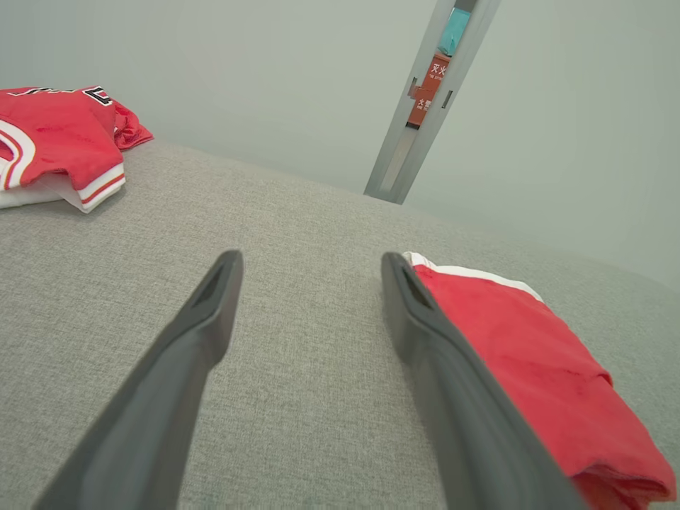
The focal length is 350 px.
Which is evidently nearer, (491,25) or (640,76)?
(491,25)

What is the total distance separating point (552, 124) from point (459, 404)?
837 mm

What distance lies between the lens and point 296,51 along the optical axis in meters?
0.624

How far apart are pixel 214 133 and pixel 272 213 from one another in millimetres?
457

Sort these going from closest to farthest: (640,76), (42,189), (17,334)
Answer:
(17,334), (42,189), (640,76)

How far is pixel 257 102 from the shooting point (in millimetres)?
672

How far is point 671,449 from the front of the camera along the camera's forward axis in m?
0.279

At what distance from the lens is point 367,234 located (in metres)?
0.378

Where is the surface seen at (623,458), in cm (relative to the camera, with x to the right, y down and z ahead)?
(14.3, 10.3, 18.6)

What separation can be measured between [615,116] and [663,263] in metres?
0.499

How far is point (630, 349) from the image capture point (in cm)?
36.9

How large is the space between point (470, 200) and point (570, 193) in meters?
0.226

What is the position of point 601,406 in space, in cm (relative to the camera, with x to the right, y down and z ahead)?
(16.2, 9.4, 22.8)

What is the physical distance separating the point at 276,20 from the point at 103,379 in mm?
644

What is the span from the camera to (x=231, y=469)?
0.556ft

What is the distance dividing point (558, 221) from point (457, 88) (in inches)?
16.96

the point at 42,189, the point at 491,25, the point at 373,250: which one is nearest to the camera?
the point at 42,189

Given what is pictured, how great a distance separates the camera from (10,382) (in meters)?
0.158

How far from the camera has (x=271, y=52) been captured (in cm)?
62.2

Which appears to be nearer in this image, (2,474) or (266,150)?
(2,474)

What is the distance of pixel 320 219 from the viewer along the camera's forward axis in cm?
37.2

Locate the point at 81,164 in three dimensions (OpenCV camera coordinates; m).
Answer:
(-0.201, -0.071, 0.244)

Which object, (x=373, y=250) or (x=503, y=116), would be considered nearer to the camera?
(x=373, y=250)
